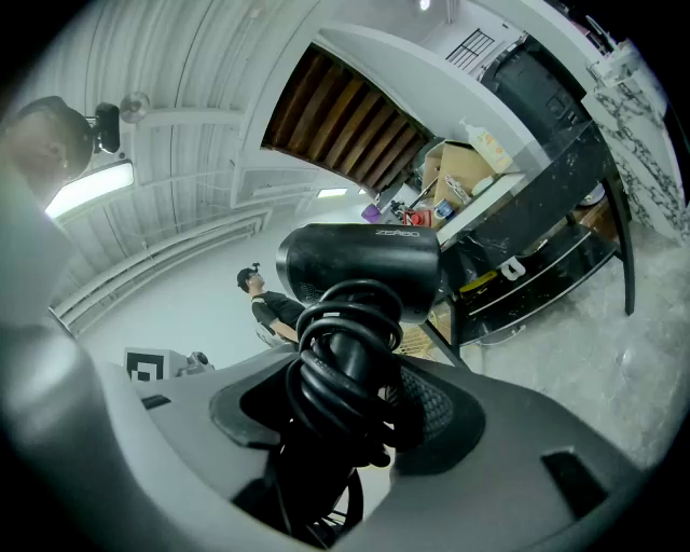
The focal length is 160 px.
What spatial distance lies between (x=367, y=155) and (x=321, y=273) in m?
2.72

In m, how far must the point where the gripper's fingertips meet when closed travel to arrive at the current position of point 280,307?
1.37

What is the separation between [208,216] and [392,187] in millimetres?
2364

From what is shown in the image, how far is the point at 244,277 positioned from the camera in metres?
1.45

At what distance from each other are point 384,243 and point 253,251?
2684 millimetres

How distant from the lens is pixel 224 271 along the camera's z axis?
1.98 m

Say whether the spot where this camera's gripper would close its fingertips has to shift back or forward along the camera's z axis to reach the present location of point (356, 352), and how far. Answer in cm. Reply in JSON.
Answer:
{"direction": "back", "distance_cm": 2.0}

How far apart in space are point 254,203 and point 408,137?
7.936 ft

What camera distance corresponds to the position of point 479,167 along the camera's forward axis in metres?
0.58

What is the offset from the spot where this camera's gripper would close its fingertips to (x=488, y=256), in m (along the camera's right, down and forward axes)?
(0.449, -0.109, 0.293)

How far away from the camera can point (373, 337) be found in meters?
0.09

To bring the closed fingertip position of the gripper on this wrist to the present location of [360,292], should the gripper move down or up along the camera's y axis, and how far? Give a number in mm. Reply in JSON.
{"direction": "up", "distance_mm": 41}

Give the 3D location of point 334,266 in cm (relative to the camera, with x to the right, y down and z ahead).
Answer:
(-0.7, -0.5, 10.9)

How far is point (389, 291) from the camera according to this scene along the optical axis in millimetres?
99

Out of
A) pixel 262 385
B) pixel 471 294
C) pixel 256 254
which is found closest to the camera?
pixel 262 385

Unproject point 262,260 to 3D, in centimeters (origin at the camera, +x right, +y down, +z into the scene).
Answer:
(-126.2, -21.3, 234.9)

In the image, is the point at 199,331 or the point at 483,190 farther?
the point at 199,331

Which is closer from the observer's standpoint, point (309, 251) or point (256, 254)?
point (309, 251)

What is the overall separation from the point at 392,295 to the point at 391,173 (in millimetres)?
3030

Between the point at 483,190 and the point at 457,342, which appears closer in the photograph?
the point at 483,190

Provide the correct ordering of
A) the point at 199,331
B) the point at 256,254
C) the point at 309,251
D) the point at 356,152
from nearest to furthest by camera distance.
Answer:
the point at 309,251, the point at 199,331, the point at 356,152, the point at 256,254

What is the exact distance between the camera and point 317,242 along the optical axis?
0.374 feet

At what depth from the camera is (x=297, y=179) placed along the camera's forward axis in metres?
2.54

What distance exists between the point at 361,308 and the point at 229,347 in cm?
220.6

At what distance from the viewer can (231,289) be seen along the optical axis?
1921 millimetres

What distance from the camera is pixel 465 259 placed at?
17.51 inches

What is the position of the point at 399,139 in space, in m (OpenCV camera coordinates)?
(0.835, -2.044, 1.984)
